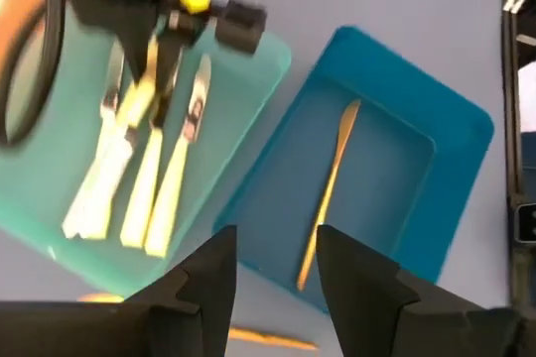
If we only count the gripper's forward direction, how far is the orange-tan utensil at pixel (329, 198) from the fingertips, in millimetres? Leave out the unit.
210
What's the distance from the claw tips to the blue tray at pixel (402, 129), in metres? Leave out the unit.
0.322
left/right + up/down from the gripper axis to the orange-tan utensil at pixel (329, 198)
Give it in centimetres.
right by 7.5 / down by 7.5
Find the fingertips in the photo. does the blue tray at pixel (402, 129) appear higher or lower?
higher
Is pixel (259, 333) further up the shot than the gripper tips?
no
